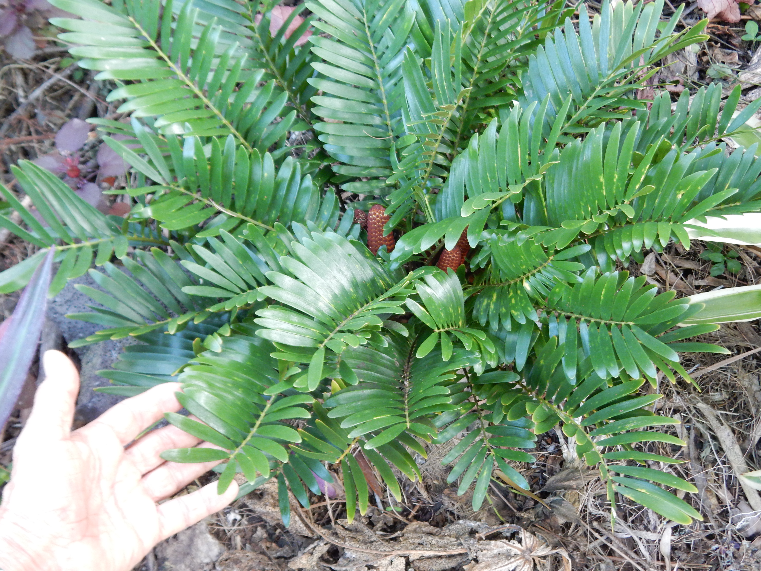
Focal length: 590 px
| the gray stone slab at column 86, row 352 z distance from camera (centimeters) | 59.0 |
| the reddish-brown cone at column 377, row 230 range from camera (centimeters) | 51.7 |
